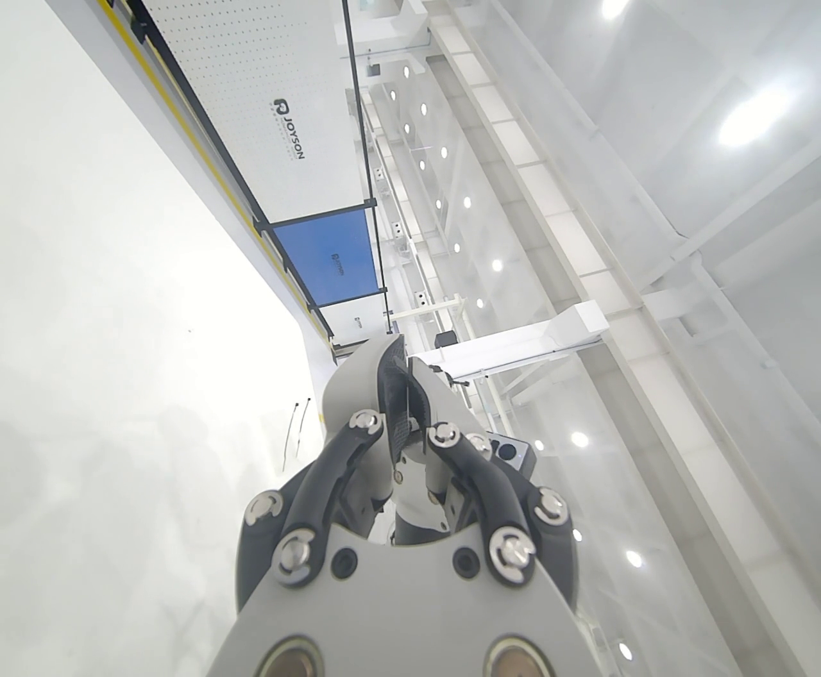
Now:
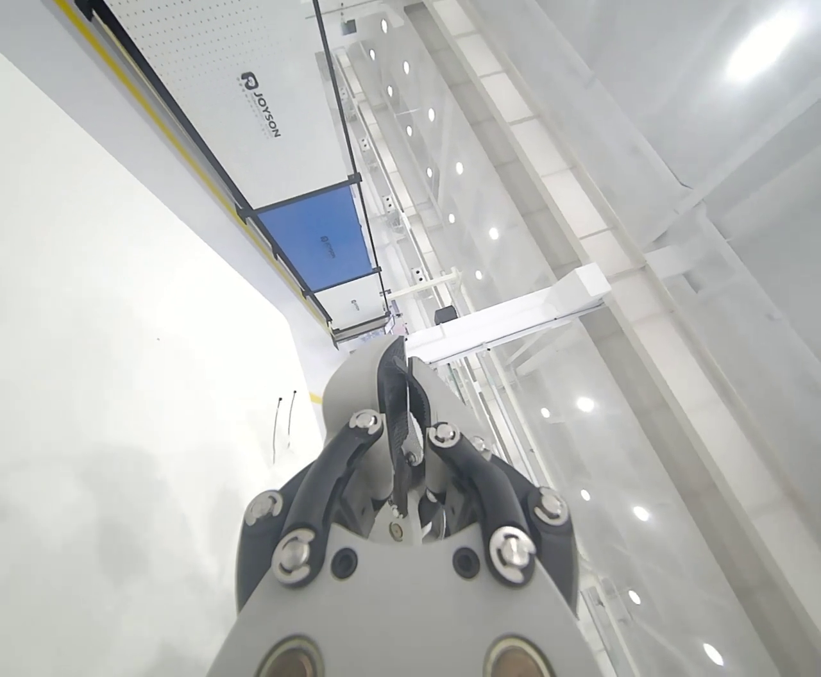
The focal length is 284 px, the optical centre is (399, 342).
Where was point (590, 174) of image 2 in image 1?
[591, 216]
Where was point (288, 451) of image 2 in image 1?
[296, 460]
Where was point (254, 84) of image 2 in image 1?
[285, 110]
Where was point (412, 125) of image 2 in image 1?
[425, 160]
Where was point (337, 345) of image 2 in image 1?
[337, 360]
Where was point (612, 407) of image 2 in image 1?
[607, 444]
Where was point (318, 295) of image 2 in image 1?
[323, 310]
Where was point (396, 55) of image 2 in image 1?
[415, 98]
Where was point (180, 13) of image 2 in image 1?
[226, 44]
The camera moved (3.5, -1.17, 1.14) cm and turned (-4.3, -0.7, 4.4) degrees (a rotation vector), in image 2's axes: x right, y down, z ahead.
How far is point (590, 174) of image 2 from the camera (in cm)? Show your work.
Same point in image 1: (591, 216)
Lens distortion: small
With the camera's turn undone = (591, 216) rotated by (4.3, 0.7, -4.4) degrees = (592, 173)
Disparity in x = 592 − 590 = 2 px, too small to triangulate
Depth ≈ 305.1 cm
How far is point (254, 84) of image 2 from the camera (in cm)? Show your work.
Same point in image 1: (285, 110)
Lens distortion: small
With the camera's turn undone = (285, 110) rotated by (4.3, 0.7, -4.4) degrees = (262, 84)
Disparity in x = 262 − 254 = 8 px, too small to triangulate
Depth ≈ 138.4 cm
